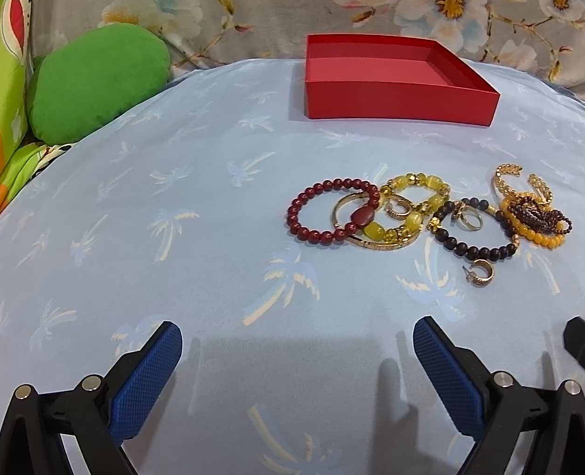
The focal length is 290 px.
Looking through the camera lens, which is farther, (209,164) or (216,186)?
(209,164)

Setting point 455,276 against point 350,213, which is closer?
point 455,276

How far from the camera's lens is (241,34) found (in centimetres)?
51.1

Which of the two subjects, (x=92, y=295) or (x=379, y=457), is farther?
(x=92, y=295)

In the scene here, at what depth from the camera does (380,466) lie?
0.288ft

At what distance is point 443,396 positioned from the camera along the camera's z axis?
0.078m

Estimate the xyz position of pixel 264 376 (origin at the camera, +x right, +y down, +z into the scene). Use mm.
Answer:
(-13, 66, 124)

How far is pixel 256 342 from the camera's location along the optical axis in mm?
136

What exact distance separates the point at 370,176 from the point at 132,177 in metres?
0.235

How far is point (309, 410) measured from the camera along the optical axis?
0.362ft

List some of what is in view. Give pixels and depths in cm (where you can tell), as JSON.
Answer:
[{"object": "black bead bracelet", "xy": [477, 252]}, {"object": "yellow bead bracelet", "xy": [416, 210]}, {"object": "empty red box", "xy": [393, 100], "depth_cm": 27.9}, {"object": "dark red bead bracelet", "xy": [330, 210]}, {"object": "light blue palm-print cloth", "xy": [211, 196], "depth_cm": 22.1}, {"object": "gold hoop earring", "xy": [481, 274]}]

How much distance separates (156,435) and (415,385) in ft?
0.412

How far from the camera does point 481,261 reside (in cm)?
14.9

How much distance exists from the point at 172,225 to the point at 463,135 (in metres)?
0.306

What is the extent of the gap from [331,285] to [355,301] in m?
0.016

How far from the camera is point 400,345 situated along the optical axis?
0.127m

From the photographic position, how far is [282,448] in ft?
0.325

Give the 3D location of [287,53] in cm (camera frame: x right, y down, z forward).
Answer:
(-1.2, -41.4, 55.1)
